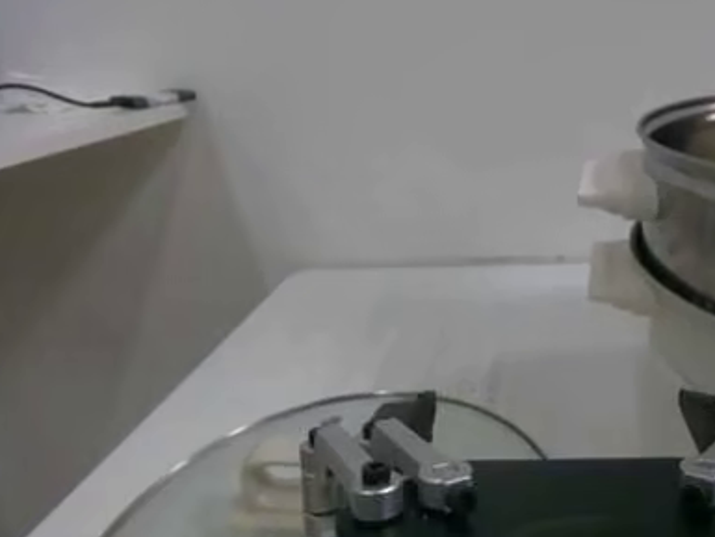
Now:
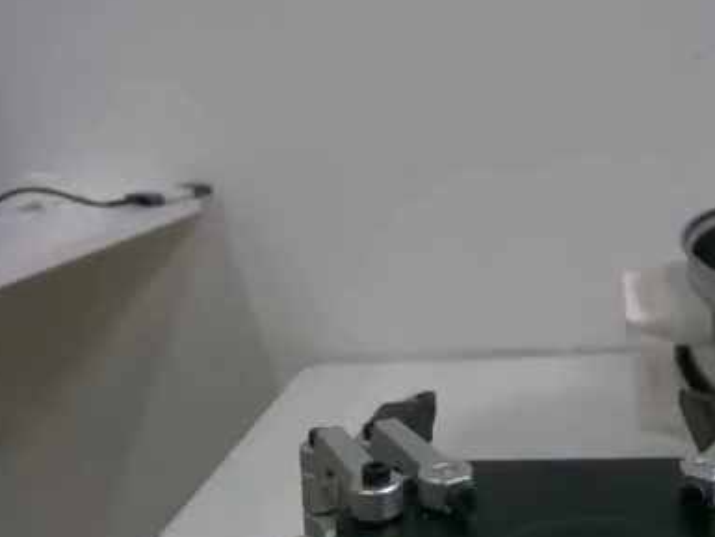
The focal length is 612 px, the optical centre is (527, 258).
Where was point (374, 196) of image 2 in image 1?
[357, 103]
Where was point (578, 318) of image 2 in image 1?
[557, 228]
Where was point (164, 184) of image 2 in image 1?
[149, 89]
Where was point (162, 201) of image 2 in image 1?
[147, 104]
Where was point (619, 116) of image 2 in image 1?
[599, 24]
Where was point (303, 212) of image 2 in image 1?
[287, 119]
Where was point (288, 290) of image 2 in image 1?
[275, 197]
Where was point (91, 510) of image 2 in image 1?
[95, 407]
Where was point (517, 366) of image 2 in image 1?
[496, 273]
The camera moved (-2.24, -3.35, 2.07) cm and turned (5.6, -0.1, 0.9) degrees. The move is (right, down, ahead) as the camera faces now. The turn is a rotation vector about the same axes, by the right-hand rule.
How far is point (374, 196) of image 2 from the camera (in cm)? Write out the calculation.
Same point in image 1: (357, 103)
Lens distortion: small
Without the rotation = (357, 103) rotated by (-5.6, 0.1, -0.9) degrees = (360, 168)
Disparity in y = 168 − 196 = -28 px
Pixels from centre = 168 − 258 = -90 px
Depth = (focal length × move down − pixels from centre × move ahead) / disparity = (612 × (-3.35) − (-90) × 2.07) / (-28) = (-2050.2 − (-186.3)) / (-28) = -1863.9 / (-28) = 66.6 cm
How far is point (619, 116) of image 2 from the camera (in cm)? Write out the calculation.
Same point in image 1: (599, 24)
Lens distortion: small
Without the rotation = (599, 24) rotated by (-5.6, 0.1, -0.9) degrees = (595, 89)
Disparity in y = 89 − 116 = -27 px
Pixels from centre = 89 − 258 = -169 px
Depth = (focal length × move down − pixels from centre × move ahead) / disparity = (612 × (-3.35) − (-169) × 2.07) / (-27) = (-2050.2 − (-349.83)) / (-27) = -1700.37 / (-27) = 63.0 cm
